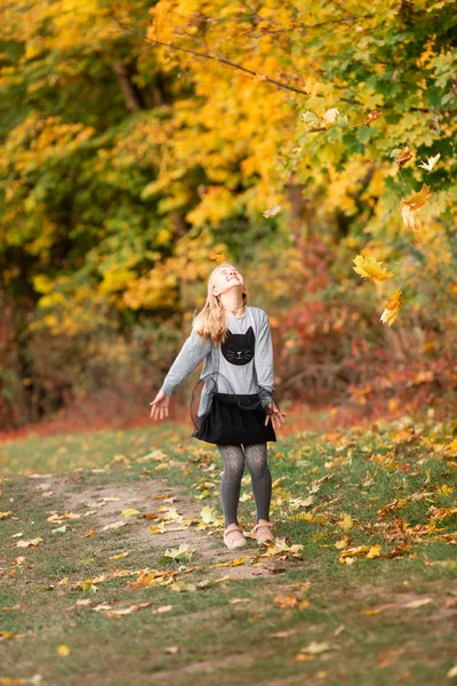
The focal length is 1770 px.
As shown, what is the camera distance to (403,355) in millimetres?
22326

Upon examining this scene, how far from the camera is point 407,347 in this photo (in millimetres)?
22462

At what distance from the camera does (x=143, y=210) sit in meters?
38.2

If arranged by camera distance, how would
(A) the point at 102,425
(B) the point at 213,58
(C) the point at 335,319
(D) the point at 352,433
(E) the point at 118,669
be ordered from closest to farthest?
1. (E) the point at 118,669
2. (B) the point at 213,58
3. (D) the point at 352,433
4. (C) the point at 335,319
5. (A) the point at 102,425

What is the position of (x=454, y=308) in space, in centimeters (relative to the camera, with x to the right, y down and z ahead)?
(270, -42, 2116)

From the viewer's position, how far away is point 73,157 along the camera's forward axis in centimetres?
3655

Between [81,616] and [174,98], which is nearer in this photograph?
[81,616]

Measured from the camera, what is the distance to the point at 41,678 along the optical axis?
22.7ft

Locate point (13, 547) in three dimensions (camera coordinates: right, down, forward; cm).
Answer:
(-150, 142, 1235)

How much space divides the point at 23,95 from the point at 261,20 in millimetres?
23246

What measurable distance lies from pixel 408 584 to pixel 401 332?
1464cm

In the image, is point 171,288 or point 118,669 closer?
point 118,669

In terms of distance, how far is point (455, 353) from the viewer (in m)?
20.8

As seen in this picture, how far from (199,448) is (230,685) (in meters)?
12.6

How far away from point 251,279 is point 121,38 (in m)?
6.97

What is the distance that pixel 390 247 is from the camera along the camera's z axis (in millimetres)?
23556

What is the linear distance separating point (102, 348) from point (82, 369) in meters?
1.73

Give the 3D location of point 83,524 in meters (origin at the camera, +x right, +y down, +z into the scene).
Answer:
(-1.08, 1.35, 13.15)

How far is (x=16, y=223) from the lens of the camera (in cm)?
3917

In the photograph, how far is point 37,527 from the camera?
13.3m

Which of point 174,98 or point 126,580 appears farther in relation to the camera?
point 174,98

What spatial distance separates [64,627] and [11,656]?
2.49 ft

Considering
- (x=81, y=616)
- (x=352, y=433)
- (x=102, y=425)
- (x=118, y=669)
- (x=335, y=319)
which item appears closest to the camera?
(x=118, y=669)
